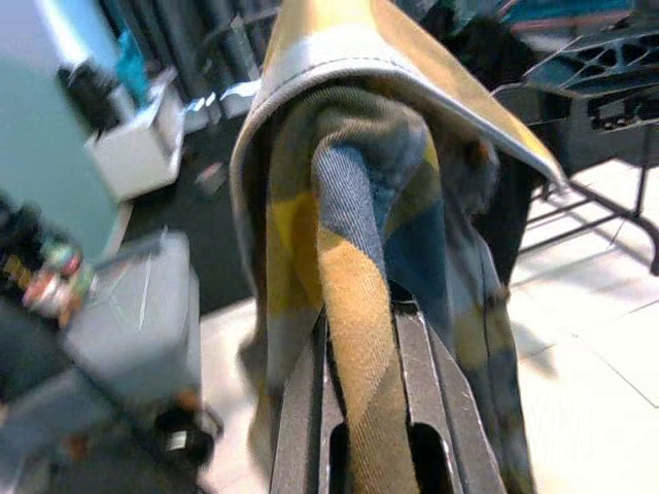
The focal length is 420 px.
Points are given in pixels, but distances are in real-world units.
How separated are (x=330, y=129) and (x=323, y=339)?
4.3 centimetres

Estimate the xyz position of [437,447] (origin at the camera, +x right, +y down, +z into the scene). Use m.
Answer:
(0.016, 0.030, 0.063)

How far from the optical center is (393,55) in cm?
9.8

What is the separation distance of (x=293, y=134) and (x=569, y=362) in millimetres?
1130

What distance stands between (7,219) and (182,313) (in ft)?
1.50

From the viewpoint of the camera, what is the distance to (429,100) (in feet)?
0.34

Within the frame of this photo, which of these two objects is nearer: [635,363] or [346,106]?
[346,106]

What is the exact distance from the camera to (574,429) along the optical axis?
35.04 inches

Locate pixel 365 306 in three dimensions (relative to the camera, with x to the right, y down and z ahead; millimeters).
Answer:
(5, 10, 71)

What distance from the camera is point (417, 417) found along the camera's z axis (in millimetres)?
63

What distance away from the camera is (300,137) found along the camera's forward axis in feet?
0.30

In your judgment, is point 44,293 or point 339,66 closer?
point 339,66

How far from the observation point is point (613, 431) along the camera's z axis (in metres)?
0.87

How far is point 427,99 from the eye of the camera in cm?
10.2

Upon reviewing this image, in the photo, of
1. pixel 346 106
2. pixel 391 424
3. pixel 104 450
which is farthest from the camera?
pixel 104 450

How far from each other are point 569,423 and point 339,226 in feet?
3.44

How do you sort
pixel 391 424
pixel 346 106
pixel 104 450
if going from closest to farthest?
pixel 391 424 < pixel 346 106 < pixel 104 450

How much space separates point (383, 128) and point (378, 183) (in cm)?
1.3

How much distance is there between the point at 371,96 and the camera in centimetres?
9.0

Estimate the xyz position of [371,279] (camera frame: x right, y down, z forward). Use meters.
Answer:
(0.007, 0.006, 0.074)

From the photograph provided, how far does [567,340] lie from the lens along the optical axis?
3.464 feet

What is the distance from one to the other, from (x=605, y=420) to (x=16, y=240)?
1355mm
